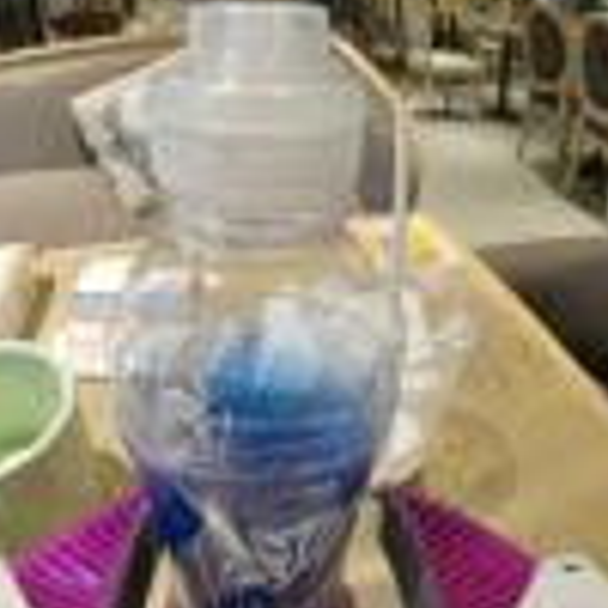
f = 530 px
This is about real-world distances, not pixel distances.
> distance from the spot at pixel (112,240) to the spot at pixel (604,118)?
2.205 m
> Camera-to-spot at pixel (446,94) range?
3.939 m
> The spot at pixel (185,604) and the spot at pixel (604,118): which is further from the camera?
the spot at pixel (604,118)
